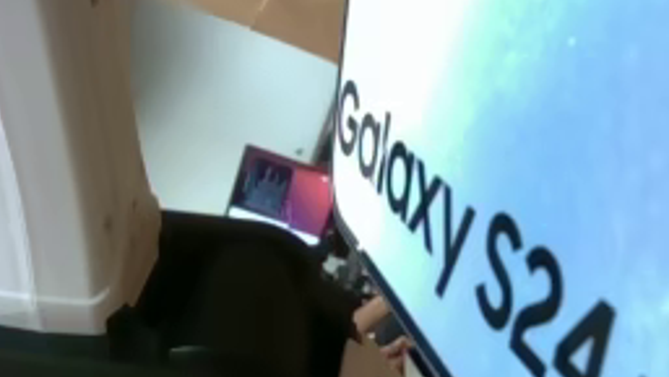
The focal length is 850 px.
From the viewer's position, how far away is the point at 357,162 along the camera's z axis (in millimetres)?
99

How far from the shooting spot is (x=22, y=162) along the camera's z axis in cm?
28.5

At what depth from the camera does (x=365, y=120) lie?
0.096m

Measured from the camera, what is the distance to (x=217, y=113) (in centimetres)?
368.9

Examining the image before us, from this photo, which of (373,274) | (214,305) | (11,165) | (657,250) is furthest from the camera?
(214,305)

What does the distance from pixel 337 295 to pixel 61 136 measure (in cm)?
13.5

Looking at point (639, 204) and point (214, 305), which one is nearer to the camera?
point (639, 204)

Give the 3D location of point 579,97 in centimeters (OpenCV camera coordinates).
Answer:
(1.6, -0.6, 5.3)

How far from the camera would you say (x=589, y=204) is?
5.1cm

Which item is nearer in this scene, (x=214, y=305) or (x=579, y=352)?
(x=579, y=352)

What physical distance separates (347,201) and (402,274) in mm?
21

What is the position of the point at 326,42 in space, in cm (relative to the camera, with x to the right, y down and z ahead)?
(-0.4, -15.2, 92.3)

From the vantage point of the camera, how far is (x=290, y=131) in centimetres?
367.6

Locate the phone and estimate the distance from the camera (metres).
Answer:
[644, 118], 0.046 metres

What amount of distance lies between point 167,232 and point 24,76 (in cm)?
10.8

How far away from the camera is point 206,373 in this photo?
1.023ft

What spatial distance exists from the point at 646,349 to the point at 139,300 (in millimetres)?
302

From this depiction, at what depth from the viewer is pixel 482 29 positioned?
6.8 centimetres
